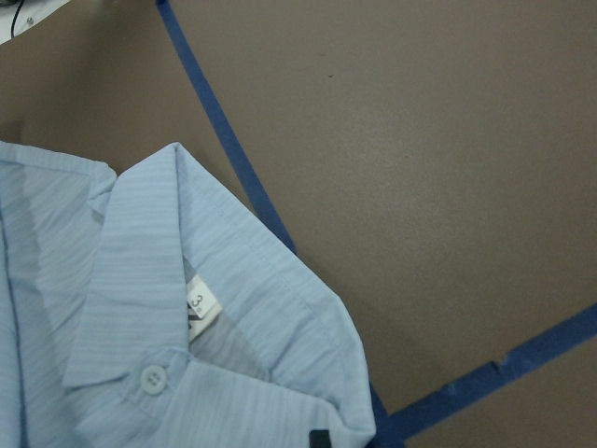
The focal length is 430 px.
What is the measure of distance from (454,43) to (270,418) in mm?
229

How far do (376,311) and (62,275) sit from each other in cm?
17.0

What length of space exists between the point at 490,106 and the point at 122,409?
0.231m

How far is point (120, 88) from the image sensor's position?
30.4cm

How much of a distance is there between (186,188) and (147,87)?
10.2 cm

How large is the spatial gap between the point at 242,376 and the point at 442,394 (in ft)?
0.265

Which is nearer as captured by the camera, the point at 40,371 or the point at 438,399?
the point at 438,399

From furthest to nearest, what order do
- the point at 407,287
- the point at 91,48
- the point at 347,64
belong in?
the point at 91,48, the point at 347,64, the point at 407,287

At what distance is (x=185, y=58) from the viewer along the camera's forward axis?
0.304 metres

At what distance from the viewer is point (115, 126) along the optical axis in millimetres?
285

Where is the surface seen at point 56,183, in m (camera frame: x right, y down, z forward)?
(-0.153, -0.025, 0.271)

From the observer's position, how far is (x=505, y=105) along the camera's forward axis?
0.744 ft

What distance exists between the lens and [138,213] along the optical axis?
0.236 metres

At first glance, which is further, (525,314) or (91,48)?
(91,48)

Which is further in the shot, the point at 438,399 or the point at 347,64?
the point at 347,64

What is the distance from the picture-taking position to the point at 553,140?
8.28 inches

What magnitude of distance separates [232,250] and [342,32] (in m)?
0.166

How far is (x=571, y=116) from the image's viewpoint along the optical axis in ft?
0.705

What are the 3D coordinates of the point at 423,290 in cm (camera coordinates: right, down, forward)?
(5.3, 2.9, 18.4)

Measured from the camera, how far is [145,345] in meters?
0.199

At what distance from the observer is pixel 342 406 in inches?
6.54

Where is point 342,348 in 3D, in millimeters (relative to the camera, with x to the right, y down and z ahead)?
(18, 52, 176)

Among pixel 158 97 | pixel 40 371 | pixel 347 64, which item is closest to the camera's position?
pixel 40 371
